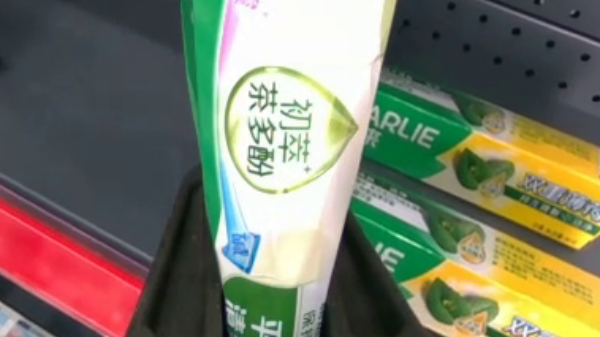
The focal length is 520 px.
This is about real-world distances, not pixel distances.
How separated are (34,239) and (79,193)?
0.033 m

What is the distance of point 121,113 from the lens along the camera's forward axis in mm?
308

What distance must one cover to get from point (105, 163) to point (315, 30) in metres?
0.247

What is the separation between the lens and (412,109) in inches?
11.99

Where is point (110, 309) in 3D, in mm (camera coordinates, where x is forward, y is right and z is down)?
(245, -95, 71)

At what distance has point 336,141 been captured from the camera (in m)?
0.064

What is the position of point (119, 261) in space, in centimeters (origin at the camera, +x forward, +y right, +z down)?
(23.9, -8.8, 4.5)

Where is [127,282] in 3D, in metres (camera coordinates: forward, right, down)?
(0.239, -0.084, 0.055)

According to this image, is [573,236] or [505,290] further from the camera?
[573,236]

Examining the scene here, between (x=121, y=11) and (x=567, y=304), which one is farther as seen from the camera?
(x=121, y=11)

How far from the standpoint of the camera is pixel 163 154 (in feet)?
0.963

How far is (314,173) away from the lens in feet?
0.211

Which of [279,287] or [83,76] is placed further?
[83,76]

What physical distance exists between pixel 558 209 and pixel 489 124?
6.3cm

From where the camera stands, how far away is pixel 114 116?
305 mm

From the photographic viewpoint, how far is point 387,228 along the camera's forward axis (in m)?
0.231

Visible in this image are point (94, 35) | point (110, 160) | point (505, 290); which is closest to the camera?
point (505, 290)

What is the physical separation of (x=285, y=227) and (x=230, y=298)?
0.64 inches

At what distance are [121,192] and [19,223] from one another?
5.4 centimetres

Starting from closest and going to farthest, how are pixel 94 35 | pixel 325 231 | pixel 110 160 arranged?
pixel 325 231 < pixel 110 160 < pixel 94 35

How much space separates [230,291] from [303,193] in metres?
0.020

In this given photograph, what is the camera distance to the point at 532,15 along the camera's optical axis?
0.406 meters

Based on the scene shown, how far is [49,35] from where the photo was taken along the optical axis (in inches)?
13.48
